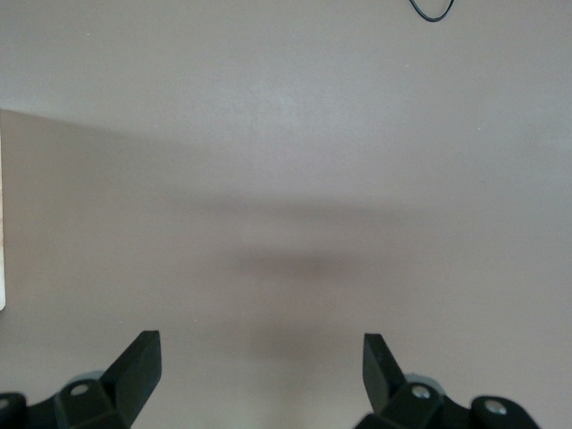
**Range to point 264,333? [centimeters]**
Somewhere near 61.0 cm.

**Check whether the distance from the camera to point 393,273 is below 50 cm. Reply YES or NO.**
NO

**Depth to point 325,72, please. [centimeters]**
It's roughly 53.4 cm from the lens.

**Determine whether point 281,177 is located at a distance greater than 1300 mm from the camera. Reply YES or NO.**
NO

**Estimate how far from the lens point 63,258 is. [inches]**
Roughly 23.0 in.

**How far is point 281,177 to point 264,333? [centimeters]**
Estimated: 27.0 cm.

